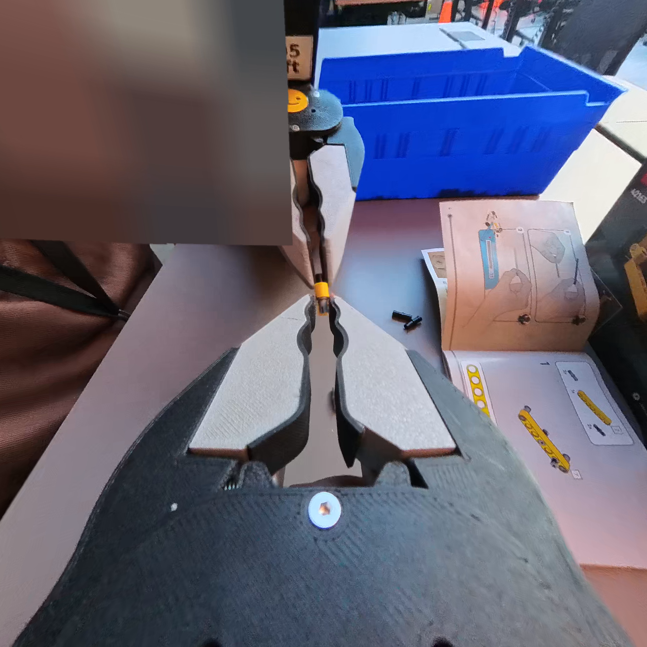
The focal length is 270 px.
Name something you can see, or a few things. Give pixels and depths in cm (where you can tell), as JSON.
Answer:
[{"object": "open instruction booklet", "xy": [525, 455]}, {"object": "blue bin", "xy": [472, 147], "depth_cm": 28.2}]

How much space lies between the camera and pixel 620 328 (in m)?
0.180

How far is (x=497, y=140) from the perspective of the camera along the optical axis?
275mm

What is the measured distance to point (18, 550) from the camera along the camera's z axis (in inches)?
5.80

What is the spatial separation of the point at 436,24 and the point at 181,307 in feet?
6.211

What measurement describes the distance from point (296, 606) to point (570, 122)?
0.401 metres

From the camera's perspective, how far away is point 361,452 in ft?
0.235

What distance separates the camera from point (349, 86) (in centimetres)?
39.8

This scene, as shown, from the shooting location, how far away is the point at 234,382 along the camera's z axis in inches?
3.21

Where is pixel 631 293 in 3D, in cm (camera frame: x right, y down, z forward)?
(19.5, -1.9, 17.2)

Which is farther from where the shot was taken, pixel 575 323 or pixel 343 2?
pixel 343 2

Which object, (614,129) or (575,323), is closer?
(575,323)

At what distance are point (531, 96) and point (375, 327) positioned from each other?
0.967 feet

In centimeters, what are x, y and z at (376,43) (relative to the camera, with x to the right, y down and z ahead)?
(20.3, -106.5, 103.4)

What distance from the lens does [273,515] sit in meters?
0.049

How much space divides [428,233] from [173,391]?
28.6 centimetres

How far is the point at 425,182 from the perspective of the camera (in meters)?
0.317

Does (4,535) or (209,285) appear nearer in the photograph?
(4,535)
